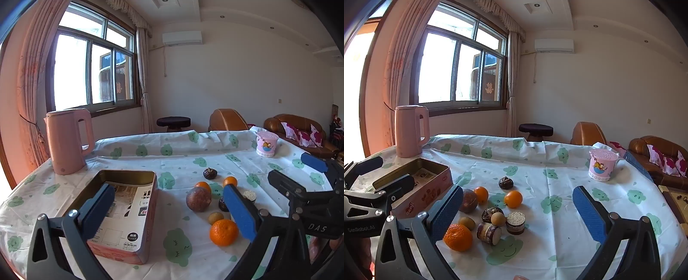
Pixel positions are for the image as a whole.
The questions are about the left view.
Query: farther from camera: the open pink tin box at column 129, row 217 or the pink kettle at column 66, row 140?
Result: the pink kettle
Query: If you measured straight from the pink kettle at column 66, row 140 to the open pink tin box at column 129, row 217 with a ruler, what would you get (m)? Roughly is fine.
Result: 0.3 m
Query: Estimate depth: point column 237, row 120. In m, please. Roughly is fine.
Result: 1.3 m
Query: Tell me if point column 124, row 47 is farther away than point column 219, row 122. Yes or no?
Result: yes
